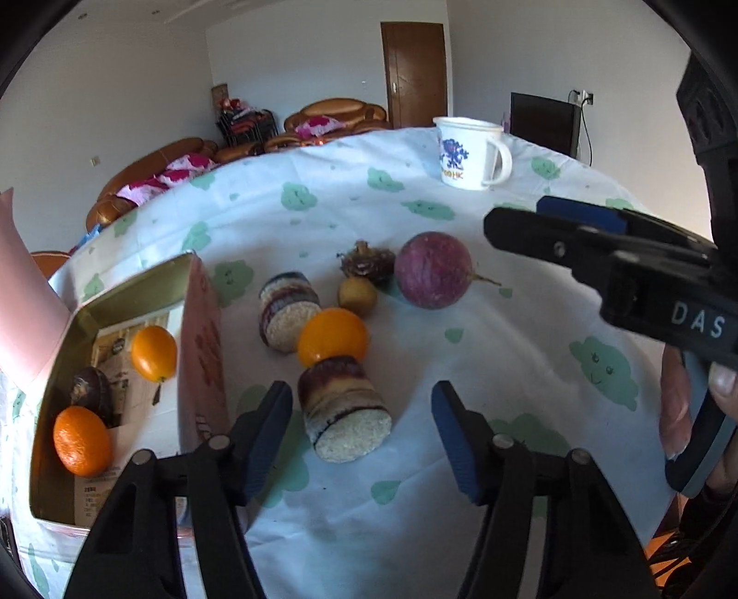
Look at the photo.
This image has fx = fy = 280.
What depth does the camera see point x=219, y=395 at? Reply in plain English.
Answer: I'd estimate 5.6 inches.
What depth does the camera see point x=402, y=555 at? Reply in plain English.
Answer: I'd estimate 3.4 inches.
What depth does the camera see point x=264, y=111 at? Reply in plain English.
Answer: I'd estimate 122.0 inches.
What depth does the camera see point x=487, y=408 at? Reply in plain English.
Answer: I'd estimate 5.2 inches.
What depth does the camera see point x=459, y=109 at? Reply in plain English.
Answer: I'd estimate 116.6 inches.
